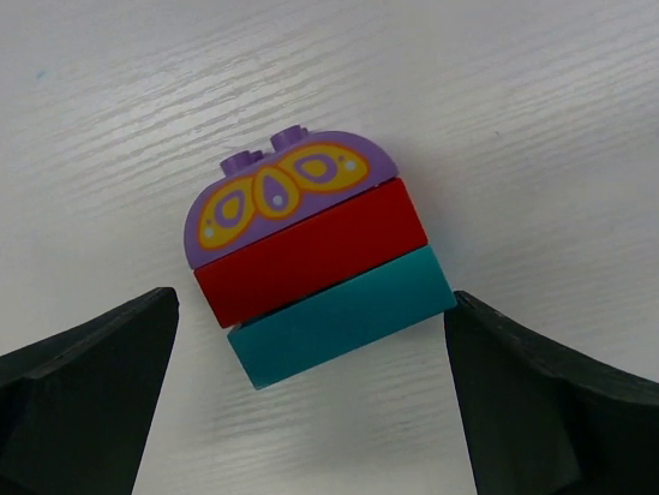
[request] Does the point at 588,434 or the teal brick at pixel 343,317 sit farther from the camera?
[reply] The teal brick at pixel 343,317 is more distant.
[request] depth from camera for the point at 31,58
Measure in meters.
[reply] 0.151 m.
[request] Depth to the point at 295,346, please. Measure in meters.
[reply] About 0.131 m.
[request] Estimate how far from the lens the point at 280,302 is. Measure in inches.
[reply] Close to 5.1 in.
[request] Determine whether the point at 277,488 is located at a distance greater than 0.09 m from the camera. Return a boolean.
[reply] True
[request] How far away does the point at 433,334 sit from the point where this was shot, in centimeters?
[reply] 16.0 cm or so.
